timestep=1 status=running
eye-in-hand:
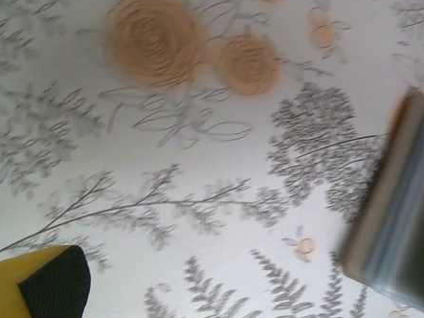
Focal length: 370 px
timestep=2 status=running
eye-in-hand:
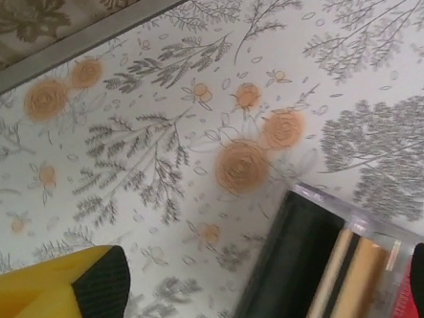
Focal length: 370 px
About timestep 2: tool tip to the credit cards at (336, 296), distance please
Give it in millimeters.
120
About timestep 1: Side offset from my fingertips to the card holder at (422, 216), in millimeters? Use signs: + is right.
80
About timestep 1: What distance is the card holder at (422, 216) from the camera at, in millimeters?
188
